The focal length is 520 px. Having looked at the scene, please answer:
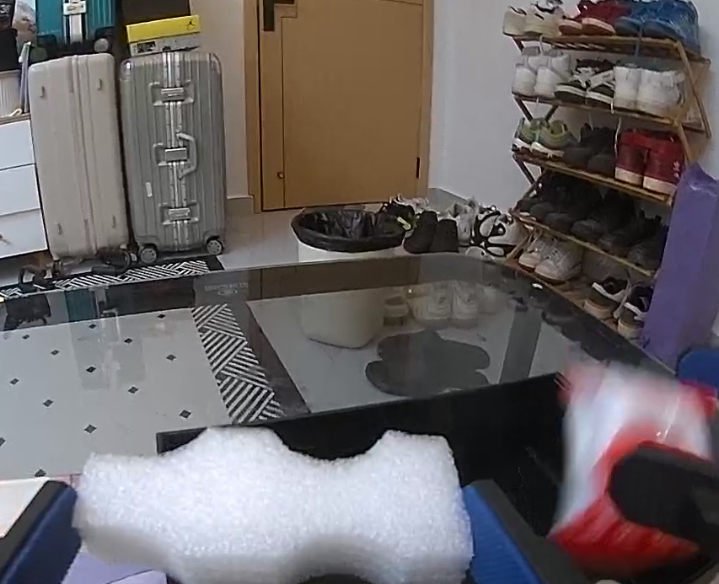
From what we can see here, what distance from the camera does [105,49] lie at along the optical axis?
145.5 cm

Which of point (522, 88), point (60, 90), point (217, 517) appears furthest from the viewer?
point (522, 88)

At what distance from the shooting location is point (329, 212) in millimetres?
1341

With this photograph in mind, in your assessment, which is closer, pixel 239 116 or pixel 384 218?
pixel 384 218

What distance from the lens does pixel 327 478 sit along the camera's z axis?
11.5 centimetres

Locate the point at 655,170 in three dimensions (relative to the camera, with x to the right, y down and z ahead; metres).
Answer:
(0.840, -0.352, 1.258)

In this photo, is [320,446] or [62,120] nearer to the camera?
[320,446]

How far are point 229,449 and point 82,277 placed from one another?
1.729 metres

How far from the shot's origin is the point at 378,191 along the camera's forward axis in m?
2.614

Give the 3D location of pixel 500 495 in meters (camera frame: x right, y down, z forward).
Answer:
(0.033, 0.044, 0.106)

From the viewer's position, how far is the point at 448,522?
0.350ft

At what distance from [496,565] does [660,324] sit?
145.0 cm

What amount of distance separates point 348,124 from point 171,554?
2463 mm

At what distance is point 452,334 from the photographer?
1.446 ft

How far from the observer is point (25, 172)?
144.2 cm

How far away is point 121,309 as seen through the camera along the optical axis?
44.0 centimetres

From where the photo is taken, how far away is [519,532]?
0.302ft

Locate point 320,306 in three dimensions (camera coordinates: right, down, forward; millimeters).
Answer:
(-36, 13, 477)

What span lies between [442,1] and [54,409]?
2.598 meters

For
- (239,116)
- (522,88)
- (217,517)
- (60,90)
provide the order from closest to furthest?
(217,517), (60,90), (522,88), (239,116)

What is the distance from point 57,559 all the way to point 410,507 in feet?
0.254

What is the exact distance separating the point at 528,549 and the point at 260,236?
203.4cm

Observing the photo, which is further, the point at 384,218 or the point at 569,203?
the point at 569,203
